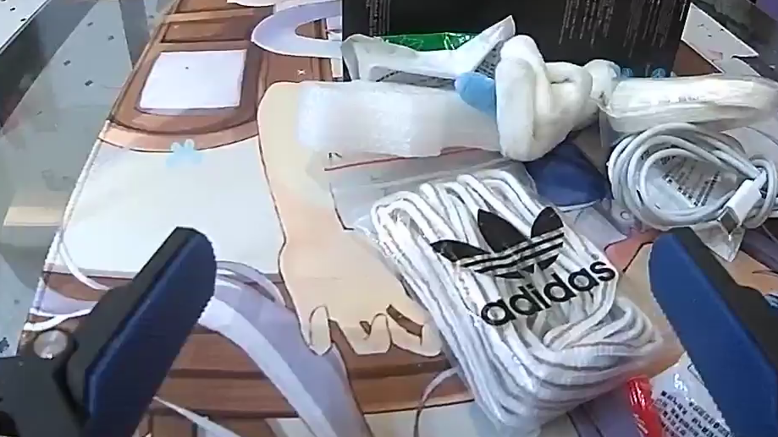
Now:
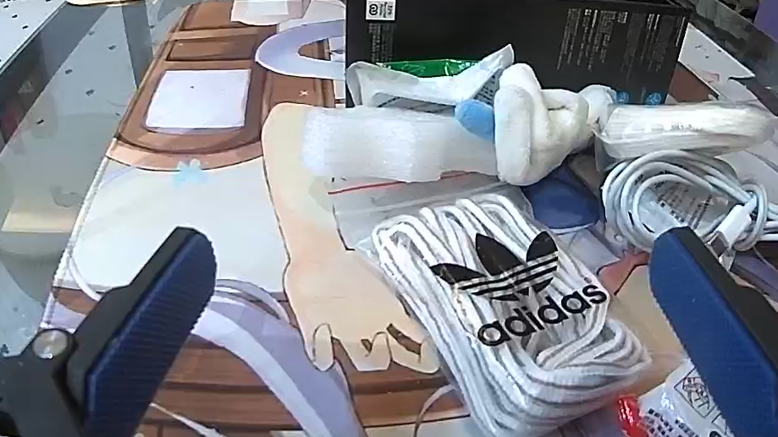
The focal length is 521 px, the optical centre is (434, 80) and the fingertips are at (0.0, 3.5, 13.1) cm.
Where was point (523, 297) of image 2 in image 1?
[528, 275]
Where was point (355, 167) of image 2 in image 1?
[353, 143]
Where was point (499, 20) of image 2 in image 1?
out of view
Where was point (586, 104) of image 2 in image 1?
[589, 77]
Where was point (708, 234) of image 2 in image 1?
[717, 210]
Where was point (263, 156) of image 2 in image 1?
[259, 135]
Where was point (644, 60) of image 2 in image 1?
[647, 35]
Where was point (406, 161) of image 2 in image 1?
[405, 135]
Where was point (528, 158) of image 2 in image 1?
[531, 132]
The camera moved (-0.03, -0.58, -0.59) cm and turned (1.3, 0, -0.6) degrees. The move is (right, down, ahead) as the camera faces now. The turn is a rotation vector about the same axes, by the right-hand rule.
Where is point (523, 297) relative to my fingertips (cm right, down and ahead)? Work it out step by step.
In image 1: (528, 275)
Lens distortion: too large to triangulate
Estimated depth: about 14.5 cm
Right of the camera: about 2.7 cm
Down from the camera: about 6.5 cm
From the fingertips = (right, down, depth) - fingertips = (2.7, 6.5, 14.5) - (0.0, 3.5, 13.1) = (2.7, 3.0, 1.4) cm
Would closing now pinch that exact spot? no
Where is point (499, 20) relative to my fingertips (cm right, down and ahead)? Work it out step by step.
In image 1: out of view, so can't triangulate
Estimated depth: about 22.9 cm
Right of the camera = (x - centre x) * depth / focal length = (499 - 434) * 22.9 / 521 = 2.9 cm
Down from the camera = (y - centre y) * depth / focal length = (20 - 80) * 22.9 / 521 = -2.6 cm
From the fingertips = (right, down, depth) - fingertips = (2.9, -2.6, 22.9) - (0.0, 3.5, 13.1) = (2.9, -6.1, 9.8) cm
Would closing now pinch that exact spot? no
